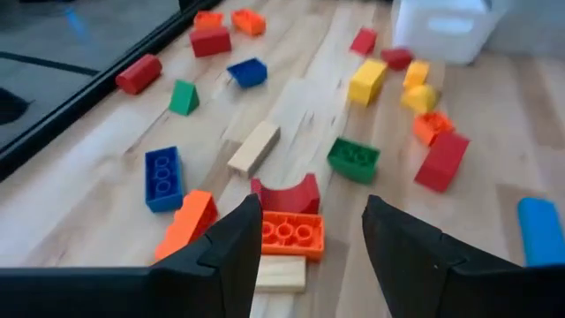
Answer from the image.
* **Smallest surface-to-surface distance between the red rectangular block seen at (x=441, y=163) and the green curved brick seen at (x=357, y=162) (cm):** 4.0 cm
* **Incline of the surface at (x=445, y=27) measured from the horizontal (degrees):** 90°
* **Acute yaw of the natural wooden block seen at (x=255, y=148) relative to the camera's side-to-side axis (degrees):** 63°
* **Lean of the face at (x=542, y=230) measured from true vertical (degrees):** 85°
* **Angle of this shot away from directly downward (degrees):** 41°
